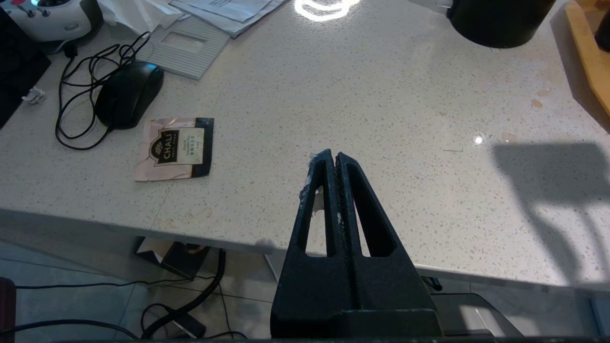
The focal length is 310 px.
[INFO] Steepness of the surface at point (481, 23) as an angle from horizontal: 84°
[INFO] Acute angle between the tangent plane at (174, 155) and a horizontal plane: 9°
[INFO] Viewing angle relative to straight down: 29°
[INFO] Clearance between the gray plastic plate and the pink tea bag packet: 3 inches
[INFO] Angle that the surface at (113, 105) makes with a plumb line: 71°
